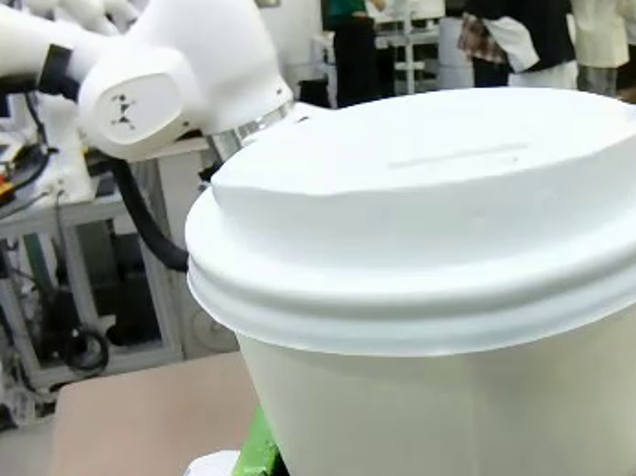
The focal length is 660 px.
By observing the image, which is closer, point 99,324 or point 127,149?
point 127,149

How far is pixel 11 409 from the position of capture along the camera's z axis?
7.761ft

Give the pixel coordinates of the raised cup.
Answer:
(462, 317)

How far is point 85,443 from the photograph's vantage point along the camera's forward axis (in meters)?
0.828

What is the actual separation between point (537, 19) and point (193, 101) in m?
2.645

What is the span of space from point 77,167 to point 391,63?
10.410 feet

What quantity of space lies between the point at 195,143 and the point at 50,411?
1221mm

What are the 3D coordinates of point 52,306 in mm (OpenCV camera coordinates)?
(-1057, 271, 2500)

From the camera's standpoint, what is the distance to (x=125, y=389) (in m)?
0.934

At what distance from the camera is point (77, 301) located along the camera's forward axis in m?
2.271

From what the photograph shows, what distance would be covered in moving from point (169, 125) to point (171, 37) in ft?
0.239

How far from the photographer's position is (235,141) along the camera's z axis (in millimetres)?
567

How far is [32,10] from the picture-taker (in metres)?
1.866

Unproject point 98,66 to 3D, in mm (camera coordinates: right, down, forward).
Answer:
(-184, -137, 519)

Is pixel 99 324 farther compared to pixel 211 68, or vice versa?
pixel 99 324

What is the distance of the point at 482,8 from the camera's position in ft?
9.287

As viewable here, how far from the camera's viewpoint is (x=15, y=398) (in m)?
2.391
